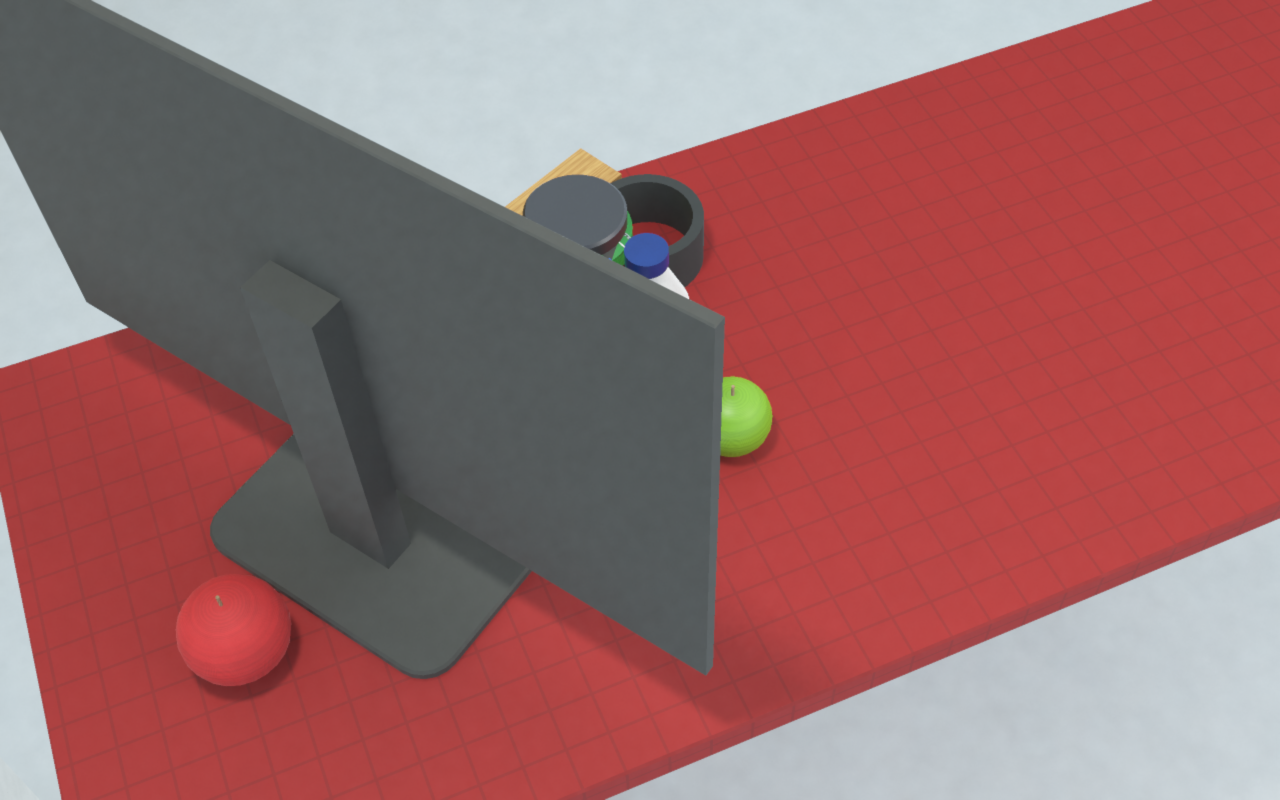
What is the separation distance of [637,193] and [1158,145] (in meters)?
0.463

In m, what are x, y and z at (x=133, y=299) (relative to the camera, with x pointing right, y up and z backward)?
(-0.358, 0.071, -1.053)

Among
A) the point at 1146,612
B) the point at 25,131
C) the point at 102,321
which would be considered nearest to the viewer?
the point at 25,131

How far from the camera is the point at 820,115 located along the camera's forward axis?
4.367 feet

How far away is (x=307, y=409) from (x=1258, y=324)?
743mm

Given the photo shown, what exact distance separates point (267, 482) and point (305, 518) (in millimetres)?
45

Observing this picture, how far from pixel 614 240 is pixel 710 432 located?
0.384 m

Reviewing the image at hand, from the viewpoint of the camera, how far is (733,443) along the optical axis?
42.53 inches

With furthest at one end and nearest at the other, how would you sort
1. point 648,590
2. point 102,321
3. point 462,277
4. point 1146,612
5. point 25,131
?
point 102,321, point 1146,612, point 25,131, point 648,590, point 462,277

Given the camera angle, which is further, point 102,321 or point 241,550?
point 102,321

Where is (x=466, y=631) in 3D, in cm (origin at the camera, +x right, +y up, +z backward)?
(-11.9, -15.9, -102.2)

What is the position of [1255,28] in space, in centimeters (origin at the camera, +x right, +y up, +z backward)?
(57.3, 34.6, -138.6)

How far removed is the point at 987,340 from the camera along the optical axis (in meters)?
1.175

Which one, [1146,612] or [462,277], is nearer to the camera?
[462,277]

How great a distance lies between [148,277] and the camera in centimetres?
100.5

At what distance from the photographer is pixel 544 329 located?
2.420 ft

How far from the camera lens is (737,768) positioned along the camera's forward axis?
174.2 cm

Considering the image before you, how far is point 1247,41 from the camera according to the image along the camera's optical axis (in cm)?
137.6

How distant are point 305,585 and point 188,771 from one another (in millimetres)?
146

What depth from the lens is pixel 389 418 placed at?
93.2cm

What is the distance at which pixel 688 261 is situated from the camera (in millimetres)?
1193

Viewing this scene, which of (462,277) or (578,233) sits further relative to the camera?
(578,233)

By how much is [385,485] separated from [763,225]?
430mm
